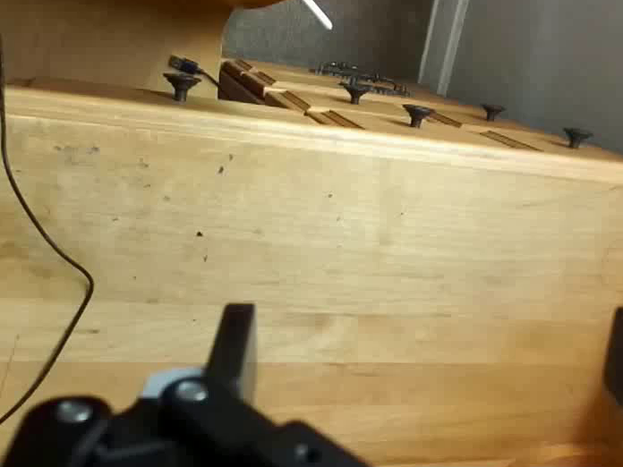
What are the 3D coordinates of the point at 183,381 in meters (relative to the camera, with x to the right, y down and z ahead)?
(-0.023, 0.026, 0.115)

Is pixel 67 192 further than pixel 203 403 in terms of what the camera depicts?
Yes

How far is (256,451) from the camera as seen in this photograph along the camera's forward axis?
9.0cm

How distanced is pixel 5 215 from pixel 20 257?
0.031 meters

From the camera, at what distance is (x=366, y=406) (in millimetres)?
591

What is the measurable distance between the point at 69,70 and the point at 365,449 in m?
0.500

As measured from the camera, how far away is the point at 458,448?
2.111 feet

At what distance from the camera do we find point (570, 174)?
1.868ft

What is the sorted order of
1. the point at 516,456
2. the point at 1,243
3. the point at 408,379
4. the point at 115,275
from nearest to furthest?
the point at 1,243, the point at 115,275, the point at 408,379, the point at 516,456

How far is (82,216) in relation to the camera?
1.504ft

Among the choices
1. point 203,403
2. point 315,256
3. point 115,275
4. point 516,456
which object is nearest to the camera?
point 203,403

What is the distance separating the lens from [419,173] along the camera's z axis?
1.725 feet

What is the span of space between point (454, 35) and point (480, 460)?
0.830m

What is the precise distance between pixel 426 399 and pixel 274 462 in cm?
54.8

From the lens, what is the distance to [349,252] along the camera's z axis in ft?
1.746

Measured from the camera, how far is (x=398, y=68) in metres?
1.395

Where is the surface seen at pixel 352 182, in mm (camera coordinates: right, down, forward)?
(31, -40, 511)

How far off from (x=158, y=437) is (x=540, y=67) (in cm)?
97.6

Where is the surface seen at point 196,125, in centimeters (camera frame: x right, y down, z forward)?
(-8.1, -7.5, 46.2)

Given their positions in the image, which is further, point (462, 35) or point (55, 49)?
point (462, 35)

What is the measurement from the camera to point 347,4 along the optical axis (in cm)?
132.9

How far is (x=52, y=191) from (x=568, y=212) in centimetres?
42.5

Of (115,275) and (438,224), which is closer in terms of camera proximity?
(115,275)
